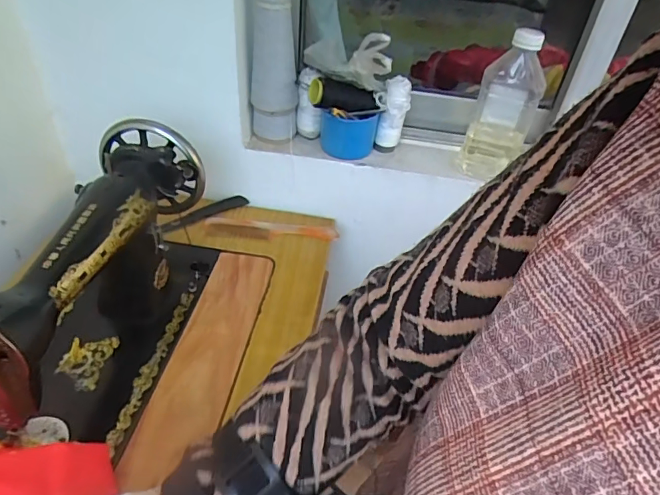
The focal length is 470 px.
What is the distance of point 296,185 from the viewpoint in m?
0.83

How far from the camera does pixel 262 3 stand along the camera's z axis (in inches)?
26.44

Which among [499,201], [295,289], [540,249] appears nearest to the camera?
[540,249]

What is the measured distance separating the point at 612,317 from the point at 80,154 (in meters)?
0.86

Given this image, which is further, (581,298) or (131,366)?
(131,366)

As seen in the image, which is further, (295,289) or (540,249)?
(295,289)

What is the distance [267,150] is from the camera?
813 millimetres

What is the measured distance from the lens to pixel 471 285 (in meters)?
0.25

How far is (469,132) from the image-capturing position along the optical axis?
0.77m

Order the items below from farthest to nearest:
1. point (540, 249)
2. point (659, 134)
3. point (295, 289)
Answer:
point (295, 289), point (540, 249), point (659, 134)

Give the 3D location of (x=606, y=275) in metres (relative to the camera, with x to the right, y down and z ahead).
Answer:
(0.101, 0.010, 0.170)

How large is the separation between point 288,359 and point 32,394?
0.27m

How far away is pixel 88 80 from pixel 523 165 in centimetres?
67.9

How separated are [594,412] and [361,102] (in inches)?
26.43

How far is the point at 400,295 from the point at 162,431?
14.55 inches

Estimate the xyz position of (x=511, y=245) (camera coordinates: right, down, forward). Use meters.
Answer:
(0.087, -0.001, 0.225)

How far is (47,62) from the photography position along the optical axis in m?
0.68

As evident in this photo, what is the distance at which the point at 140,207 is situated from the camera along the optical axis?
1.861 ft

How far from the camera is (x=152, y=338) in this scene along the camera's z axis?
2.165 ft

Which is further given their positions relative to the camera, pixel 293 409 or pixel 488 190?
pixel 293 409

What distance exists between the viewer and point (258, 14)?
0.68m

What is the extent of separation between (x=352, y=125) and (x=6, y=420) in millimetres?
580

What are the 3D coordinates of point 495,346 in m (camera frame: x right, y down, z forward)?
(0.071, 0.042, 0.200)
